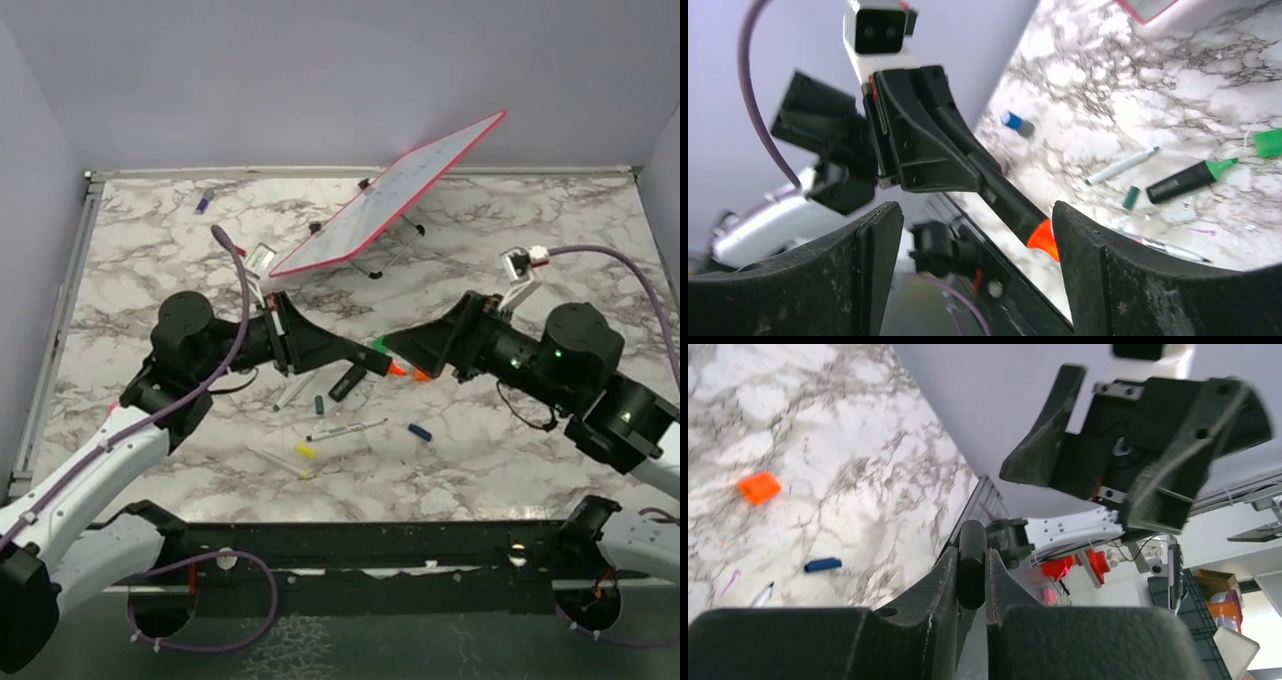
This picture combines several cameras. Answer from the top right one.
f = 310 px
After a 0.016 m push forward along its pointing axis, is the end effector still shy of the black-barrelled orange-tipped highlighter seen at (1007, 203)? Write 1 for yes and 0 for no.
1

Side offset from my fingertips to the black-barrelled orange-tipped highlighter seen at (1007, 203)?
Right by 0.018 m

